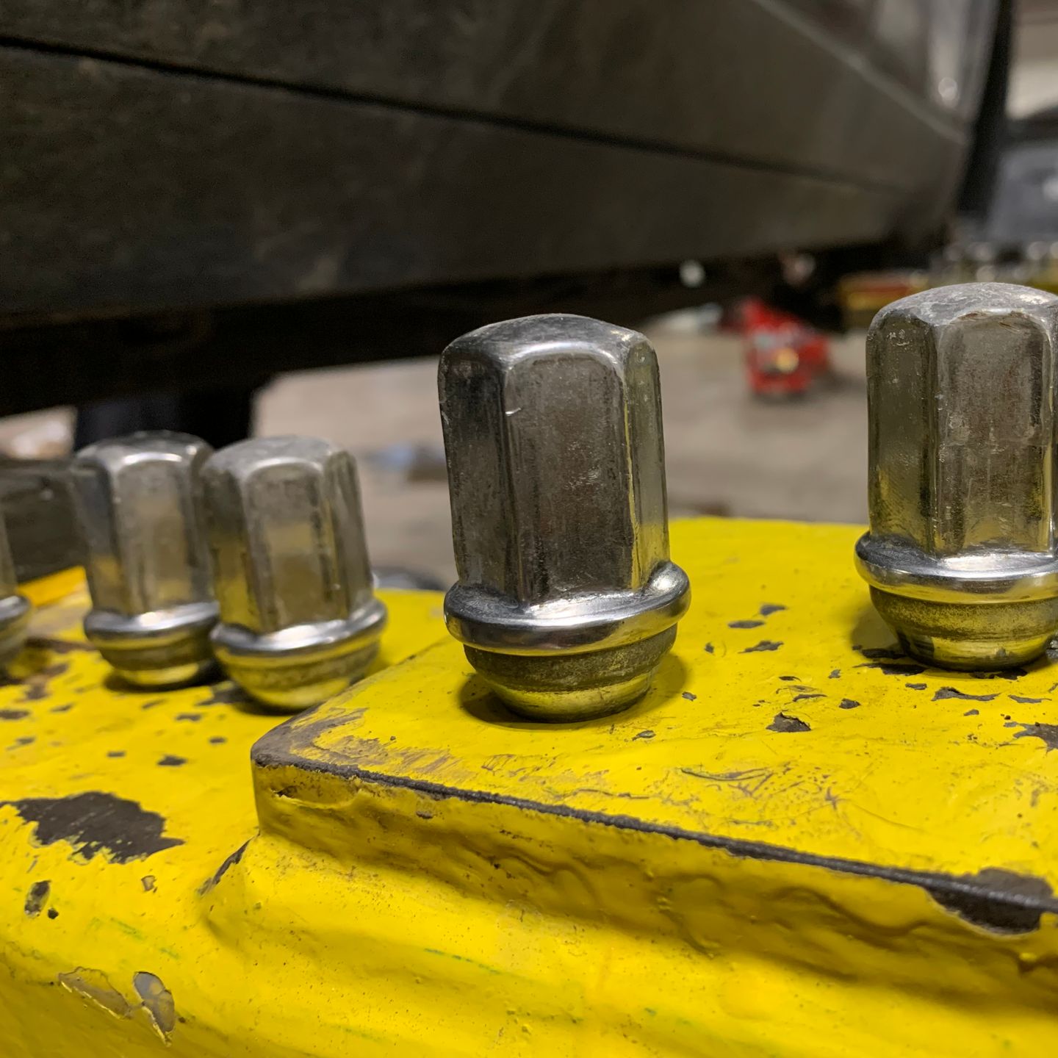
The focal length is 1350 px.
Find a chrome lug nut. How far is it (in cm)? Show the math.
Position in the image: (559, 512)
Opposite edges: (542, 317), (576, 718)
Size in pixels = √((576 − 542)² + (718 − 317)²) = 402 px
Physical size ≈ 4.5 cm
Depth = focal length × physical size / size in pixels = 1350 × 4.5 / 402 = 15.1 cm
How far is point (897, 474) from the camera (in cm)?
16.1
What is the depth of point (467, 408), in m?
0.151
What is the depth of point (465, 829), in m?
0.145
